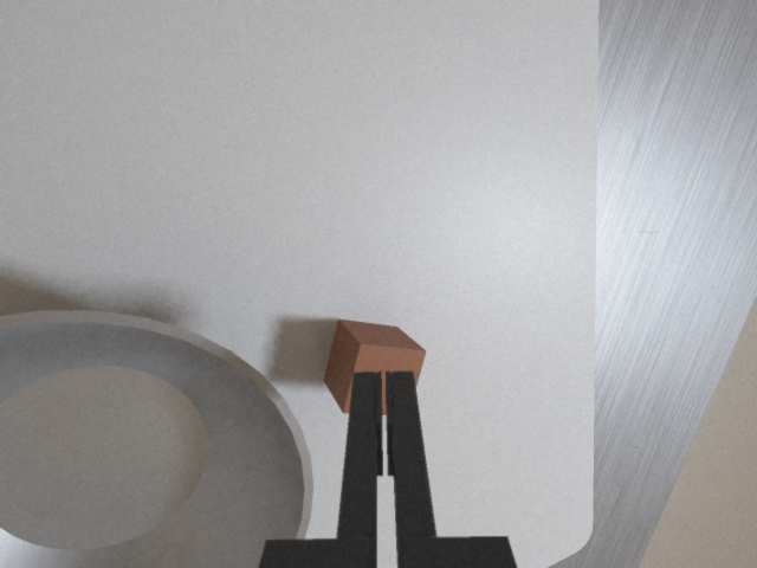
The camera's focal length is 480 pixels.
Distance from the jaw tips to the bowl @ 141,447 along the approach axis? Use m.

That'd be 0.023 m.

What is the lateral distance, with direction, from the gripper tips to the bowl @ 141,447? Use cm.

For the bowl @ 141,447: 8.4 cm left.

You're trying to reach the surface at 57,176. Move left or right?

Easy: left.

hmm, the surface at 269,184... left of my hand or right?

Left for the surface at 269,184.

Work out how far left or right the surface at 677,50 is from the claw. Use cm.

Looks like 13.2 cm right.

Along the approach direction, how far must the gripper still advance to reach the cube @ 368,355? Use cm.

3.2 cm.

